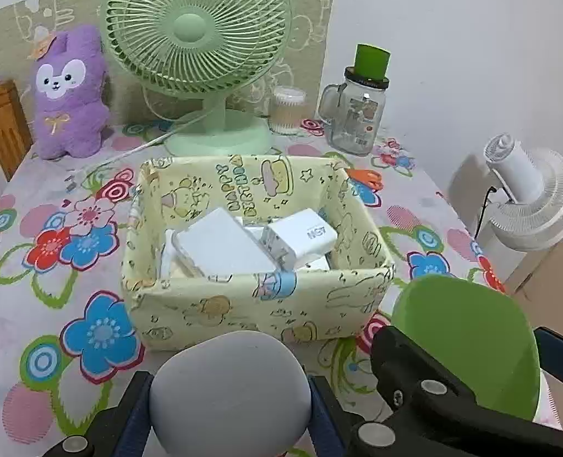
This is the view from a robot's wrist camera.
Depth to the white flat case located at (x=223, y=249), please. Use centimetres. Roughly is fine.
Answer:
27
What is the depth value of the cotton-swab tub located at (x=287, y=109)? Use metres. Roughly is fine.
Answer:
0.56
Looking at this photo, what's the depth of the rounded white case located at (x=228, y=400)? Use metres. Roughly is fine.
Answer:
0.09
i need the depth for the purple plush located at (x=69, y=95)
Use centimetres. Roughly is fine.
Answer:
42
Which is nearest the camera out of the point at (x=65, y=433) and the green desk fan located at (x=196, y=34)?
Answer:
point at (x=65, y=433)
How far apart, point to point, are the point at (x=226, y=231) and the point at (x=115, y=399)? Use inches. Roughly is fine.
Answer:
7
